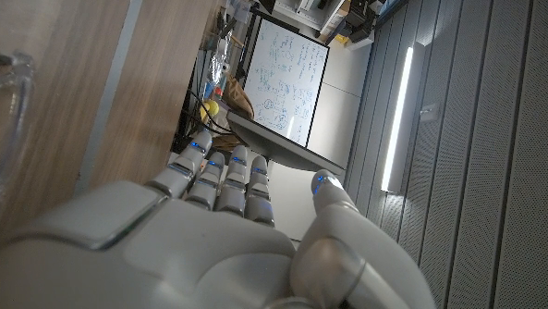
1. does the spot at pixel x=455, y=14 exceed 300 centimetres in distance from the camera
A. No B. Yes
A
